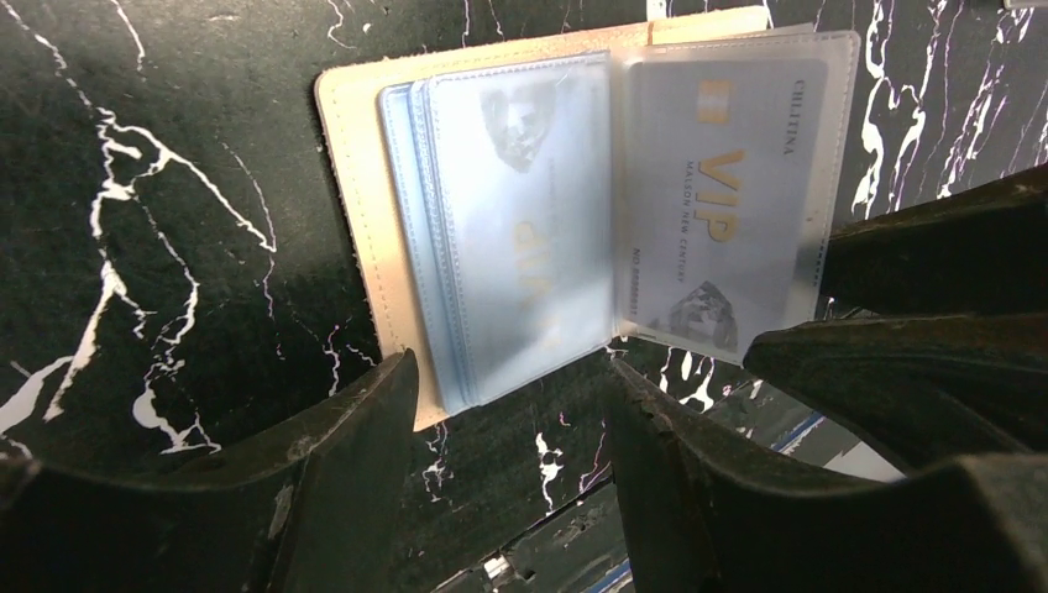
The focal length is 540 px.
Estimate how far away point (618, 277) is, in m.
0.18
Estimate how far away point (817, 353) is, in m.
0.12
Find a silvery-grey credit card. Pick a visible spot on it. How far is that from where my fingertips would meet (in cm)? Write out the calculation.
Where the fingertips would meet: pixel (505, 365), depth ~ 14.9 cm
Silvery-grey credit card: pixel (518, 116), depth ~ 14.0 cm
Forward = object depth - fingertip depth = 14.0 - 14.9 = -0.9 cm
Right of the fingertips ~ 0.3 cm
Down from the fingertips ~ -6.6 cm
Total distance = sqrt(forward**2 + right**2 + down**2) = sqrt((-0.9)**2 + 0.3**2 + (-6.6)**2) = 6.7 cm
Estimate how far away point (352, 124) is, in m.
0.12
